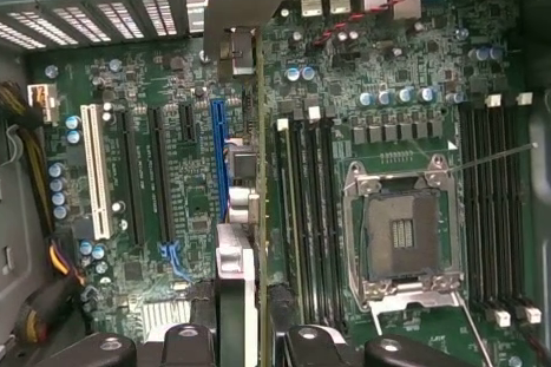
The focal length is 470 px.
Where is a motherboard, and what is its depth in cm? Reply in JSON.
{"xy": [395, 222], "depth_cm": 30.9}
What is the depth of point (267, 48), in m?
0.30
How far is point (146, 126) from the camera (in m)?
0.30
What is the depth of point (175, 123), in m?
0.30
